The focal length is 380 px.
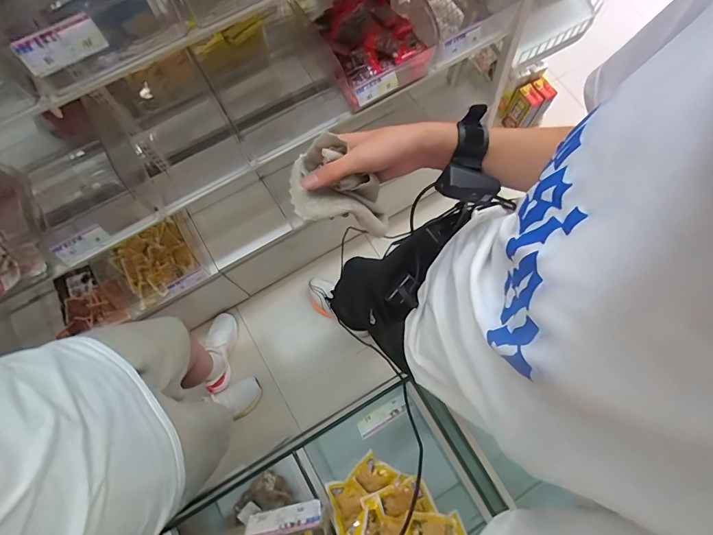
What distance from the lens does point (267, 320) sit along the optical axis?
4.819 feet

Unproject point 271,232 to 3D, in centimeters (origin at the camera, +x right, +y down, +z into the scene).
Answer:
(-26.7, -11.0, 120.2)

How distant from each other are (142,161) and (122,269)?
13.54 inches

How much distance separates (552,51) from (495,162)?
943 mm

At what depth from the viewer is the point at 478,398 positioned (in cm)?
40.3

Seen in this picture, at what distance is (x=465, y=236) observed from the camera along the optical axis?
52.3cm

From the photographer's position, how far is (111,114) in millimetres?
988

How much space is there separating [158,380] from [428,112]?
1182 mm

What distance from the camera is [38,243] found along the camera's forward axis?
2.809ft

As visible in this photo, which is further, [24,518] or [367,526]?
[367,526]

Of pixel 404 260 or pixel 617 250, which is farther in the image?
pixel 404 260

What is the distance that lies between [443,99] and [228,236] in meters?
0.879

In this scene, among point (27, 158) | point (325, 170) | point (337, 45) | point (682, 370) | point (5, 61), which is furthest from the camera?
point (27, 158)

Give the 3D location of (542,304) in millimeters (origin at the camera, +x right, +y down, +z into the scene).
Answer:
(117, 23, 242)

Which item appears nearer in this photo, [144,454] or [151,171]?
[144,454]

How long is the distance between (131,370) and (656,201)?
786 mm

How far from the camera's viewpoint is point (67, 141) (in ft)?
3.902

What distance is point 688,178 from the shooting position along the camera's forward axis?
17.3 centimetres

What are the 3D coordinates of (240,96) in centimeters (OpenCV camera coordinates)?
(-29.4, -43.5, 97.9)

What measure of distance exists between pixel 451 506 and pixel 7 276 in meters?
1.035

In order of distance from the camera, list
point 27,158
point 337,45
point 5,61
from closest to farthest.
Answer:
point 5,61 → point 337,45 → point 27,158

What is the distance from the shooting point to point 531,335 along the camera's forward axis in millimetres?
247

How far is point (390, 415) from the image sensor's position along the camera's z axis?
2.189ft
